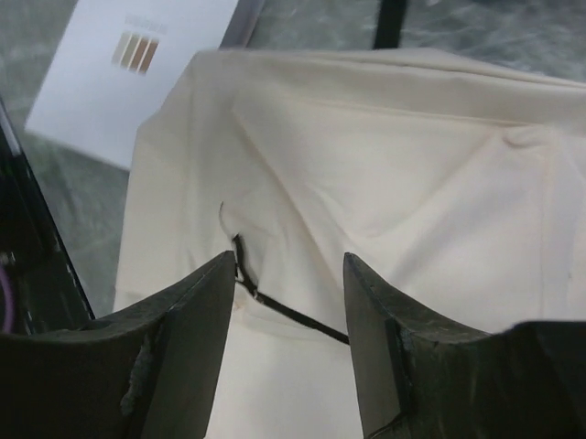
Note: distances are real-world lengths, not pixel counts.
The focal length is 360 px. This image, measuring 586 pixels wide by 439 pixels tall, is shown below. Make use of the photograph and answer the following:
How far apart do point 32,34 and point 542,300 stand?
54.7cm

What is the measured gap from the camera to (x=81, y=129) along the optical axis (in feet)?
1.051

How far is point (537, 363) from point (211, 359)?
3.84 inches

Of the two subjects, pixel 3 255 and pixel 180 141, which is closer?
pixel 180 141

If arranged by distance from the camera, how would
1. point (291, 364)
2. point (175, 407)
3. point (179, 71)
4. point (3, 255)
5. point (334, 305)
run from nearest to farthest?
point (175, 407) < point (334, 305) < point (291, 364) < point (179, 71) < point (3, 255)

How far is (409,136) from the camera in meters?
0.258

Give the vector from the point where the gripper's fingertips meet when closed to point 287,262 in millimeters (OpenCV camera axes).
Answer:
(-3, 11, 87)

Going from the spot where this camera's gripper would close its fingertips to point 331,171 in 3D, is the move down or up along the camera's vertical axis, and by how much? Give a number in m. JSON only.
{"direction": "up", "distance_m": 0.051}

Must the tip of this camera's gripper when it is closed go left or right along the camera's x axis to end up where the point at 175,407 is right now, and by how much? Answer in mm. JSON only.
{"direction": "left", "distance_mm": 23}

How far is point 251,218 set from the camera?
0.258 meters

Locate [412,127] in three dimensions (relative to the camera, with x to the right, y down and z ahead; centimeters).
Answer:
(8.1, -6.6, 26.1)

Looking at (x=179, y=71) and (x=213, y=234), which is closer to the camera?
(x=213, y=234)

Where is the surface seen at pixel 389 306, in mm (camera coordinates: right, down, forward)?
(22, 22, 89)

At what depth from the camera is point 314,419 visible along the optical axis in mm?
263

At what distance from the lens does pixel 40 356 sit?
4.4 centimetres

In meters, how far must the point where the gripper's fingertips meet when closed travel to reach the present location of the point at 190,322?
0.063

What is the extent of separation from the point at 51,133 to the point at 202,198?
17.0cm

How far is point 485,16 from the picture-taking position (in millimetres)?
326

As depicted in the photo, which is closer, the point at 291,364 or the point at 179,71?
the point at 291,364

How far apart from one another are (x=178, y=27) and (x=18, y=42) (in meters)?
0.219

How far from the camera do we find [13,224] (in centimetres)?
36.2

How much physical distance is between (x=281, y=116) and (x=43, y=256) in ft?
0.931

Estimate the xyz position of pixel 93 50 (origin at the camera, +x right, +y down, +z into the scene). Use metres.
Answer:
(-0.191, -0.154, 0.328)

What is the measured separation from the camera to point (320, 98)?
0.269m

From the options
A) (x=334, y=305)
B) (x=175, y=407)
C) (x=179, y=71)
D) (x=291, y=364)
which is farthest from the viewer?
(x=179, y=71)

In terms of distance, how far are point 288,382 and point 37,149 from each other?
0.349 metres

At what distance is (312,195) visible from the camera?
248 millimetres
